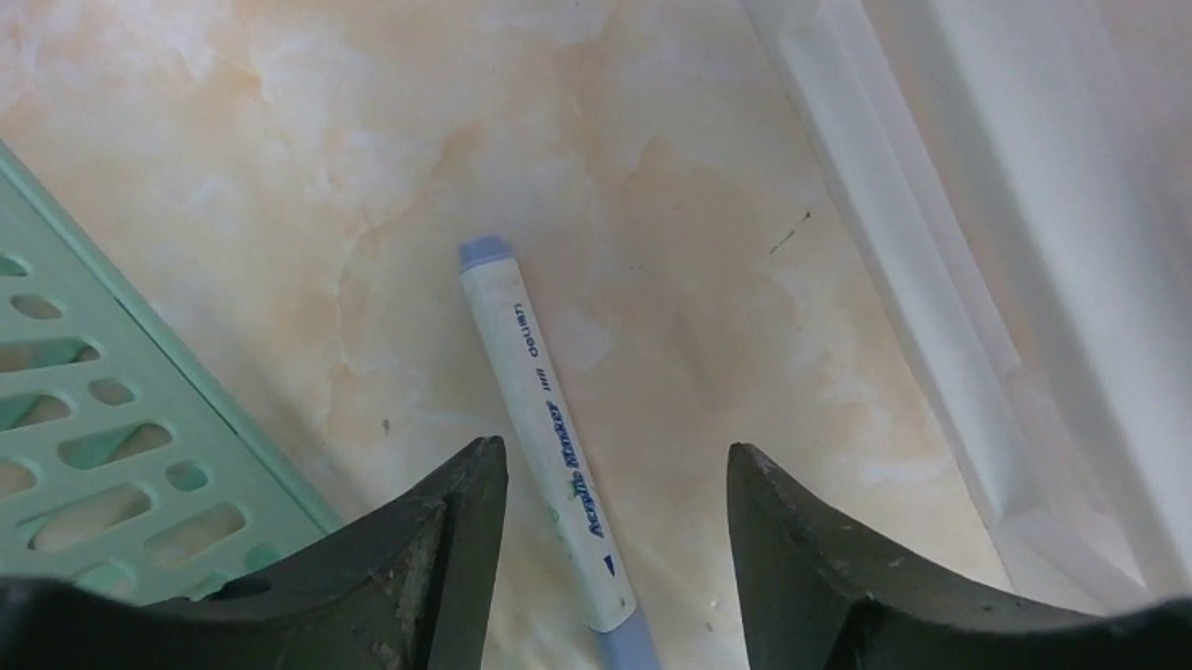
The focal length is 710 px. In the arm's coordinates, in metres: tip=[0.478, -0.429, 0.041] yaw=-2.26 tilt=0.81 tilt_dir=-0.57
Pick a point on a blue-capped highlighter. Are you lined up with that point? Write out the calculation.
Blue-capped highlighter: at (490, 274)
Going straight down, the gripper lands at: (618, 438)
Gap right in the image ≈ -0.028 m
Gap up in the image ≈ 0.038 m
Image right, in the arm's axes = (cos(yaw), sin(yaw)) = (cos(-2.26), sin(-2.26)) = (-0.636, -0.772)
Image up, in the arm's axes = (-sin(yaw), cos(yaw)) = (0.772, -0.636)
Move = gap right * image right + gap up * image up = -0.028 * (-0.636, -0.772) + 0.038 * (0.772, -0.636) = (0.047, -0.003) m
New position = tip + move = (0.478, -0.429) + (0.047, -0.003) = (0.525, -0.432) m
Distance to move = sqrt(0.047^2 + (-0.003)^2) = 0.047 m
Lined up (within 0.02 m)? 0.047 >= 0.02, so no
